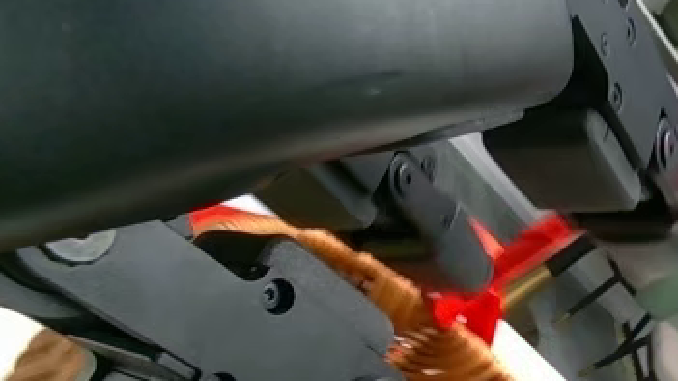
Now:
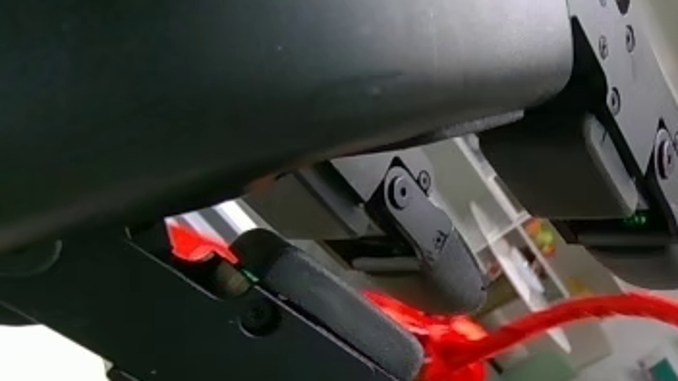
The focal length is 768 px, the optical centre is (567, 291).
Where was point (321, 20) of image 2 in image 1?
on the gripper
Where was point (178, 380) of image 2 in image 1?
on the gripper
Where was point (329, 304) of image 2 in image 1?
on the gripper
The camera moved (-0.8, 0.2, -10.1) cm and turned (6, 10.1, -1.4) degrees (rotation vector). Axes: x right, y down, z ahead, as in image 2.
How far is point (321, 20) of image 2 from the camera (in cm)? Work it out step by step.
In image 1: it moves with the camera, so can't triangulate
Depth ≈ 6.3 cm
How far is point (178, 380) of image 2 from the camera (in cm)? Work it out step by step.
In image 1: it moves with the camera, so can't triangulate
Depth ≈ 8.4 cm
